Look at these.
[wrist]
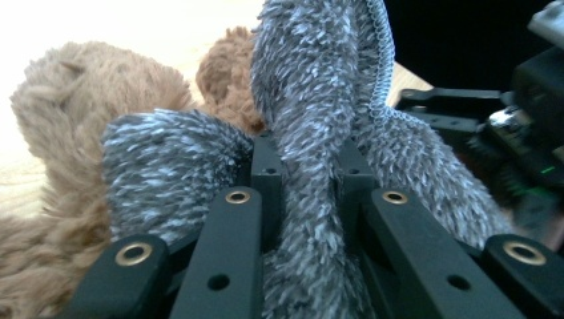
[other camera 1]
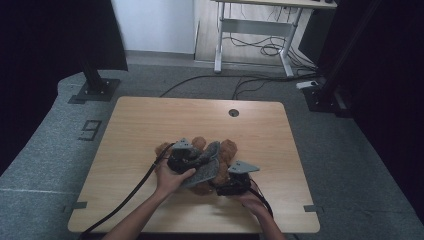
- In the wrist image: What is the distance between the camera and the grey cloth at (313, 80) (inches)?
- 3.9 inches.
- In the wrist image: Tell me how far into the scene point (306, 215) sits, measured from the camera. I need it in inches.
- 3.2 inches.
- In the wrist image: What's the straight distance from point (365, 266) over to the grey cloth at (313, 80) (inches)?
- 2.4 inches.
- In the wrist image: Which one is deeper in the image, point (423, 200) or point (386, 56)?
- Point (386, 56).
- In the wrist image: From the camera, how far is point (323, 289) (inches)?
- 2.9 inches.
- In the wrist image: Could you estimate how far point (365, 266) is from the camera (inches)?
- 3.0 inches.
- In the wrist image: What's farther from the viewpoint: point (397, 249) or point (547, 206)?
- Point (547, 206).
